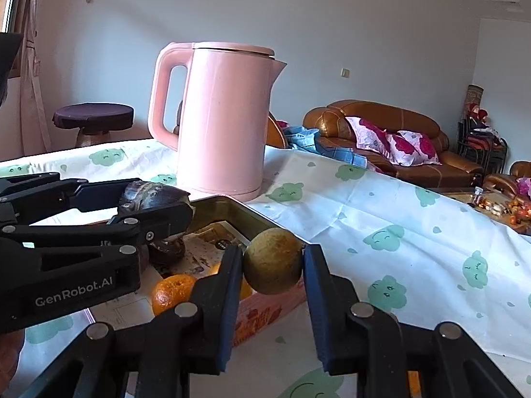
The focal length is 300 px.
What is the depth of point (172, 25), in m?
2.139
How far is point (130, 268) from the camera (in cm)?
10.4
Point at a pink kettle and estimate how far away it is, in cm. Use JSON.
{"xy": [219, 139], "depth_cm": 41.0}
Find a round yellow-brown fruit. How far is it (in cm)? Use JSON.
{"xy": [273, 254], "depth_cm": 11.4}
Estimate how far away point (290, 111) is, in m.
2.814
